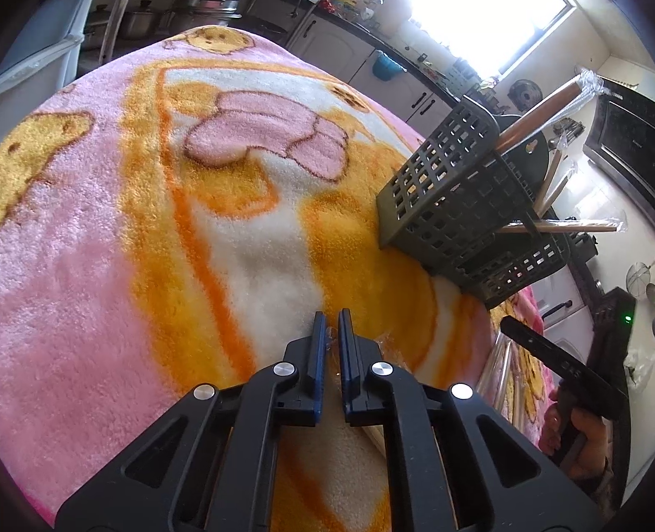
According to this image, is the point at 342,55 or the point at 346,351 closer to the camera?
the point at 346,351

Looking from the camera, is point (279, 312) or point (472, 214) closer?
point (279, 312)

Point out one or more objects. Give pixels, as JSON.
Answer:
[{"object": "bright window", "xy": [489, 34]}, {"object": "microwave", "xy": [626, 141]}]

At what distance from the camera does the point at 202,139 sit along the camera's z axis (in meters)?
0.139

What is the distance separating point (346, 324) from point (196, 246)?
2.97 inches

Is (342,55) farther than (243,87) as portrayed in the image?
Yes

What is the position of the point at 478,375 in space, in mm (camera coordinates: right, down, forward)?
(127, 93, 174)

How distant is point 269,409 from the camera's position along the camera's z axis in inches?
2.41

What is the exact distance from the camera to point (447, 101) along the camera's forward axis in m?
1.111

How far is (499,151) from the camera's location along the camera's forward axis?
11.3cm

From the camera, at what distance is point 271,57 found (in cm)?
31.5

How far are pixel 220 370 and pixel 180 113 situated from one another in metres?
0.174

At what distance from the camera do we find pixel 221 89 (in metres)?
0.183

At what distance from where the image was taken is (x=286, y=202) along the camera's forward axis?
0.151 meters

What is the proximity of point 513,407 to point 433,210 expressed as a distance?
22.8cm

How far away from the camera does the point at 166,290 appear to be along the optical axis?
8.8cm

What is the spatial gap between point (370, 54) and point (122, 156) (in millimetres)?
1452

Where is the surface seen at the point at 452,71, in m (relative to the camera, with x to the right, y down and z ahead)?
(0.927, -1.425, 1.300)
